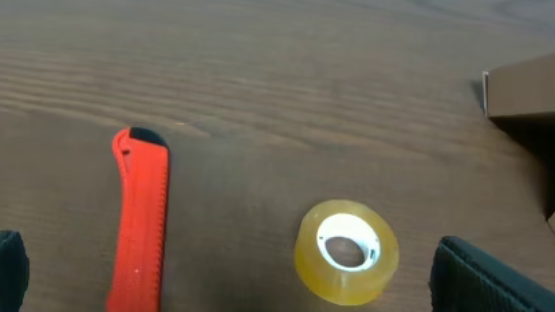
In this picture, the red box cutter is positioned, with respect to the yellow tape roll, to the left.
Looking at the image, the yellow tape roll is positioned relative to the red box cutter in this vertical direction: down.
